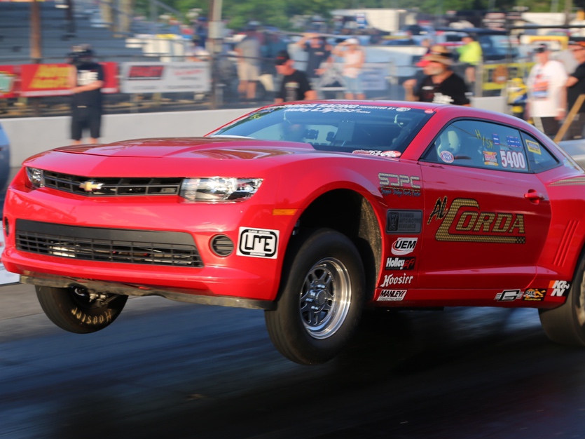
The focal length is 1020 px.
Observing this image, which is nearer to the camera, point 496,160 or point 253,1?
point 496,160

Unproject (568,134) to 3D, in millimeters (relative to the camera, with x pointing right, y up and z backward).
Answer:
(4579, 1400, -16982)

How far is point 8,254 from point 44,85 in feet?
42.4

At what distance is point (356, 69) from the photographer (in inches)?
849

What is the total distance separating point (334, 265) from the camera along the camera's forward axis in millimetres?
5573

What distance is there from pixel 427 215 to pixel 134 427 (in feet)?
6.77

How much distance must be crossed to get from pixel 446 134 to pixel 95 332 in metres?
2.86

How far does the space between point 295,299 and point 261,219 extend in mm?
479

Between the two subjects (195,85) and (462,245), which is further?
(195,85)

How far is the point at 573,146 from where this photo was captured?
1628cm

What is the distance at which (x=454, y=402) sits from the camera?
5710mm

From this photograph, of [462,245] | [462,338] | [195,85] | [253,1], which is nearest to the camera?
[462,245]

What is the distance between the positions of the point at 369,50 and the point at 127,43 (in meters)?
6.43

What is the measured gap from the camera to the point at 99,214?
534 centimetres

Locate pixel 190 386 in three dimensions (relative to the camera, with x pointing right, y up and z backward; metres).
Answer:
(-0.59, -0.97, -5.94)

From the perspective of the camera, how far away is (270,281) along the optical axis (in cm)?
519

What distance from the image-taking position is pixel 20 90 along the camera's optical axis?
702 inches

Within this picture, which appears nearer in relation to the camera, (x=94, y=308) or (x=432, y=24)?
(x=94, y=308)

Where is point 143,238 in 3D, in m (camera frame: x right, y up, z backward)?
(-0.76, -0.10, -5.25)

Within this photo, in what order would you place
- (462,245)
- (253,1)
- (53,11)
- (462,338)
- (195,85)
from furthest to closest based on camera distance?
(253,1) > (53,11) > (195,85) > (462,338) > (462,245)

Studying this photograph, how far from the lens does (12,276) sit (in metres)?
9.10

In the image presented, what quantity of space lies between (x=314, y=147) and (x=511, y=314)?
3.09 metres

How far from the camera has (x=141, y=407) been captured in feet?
18.0
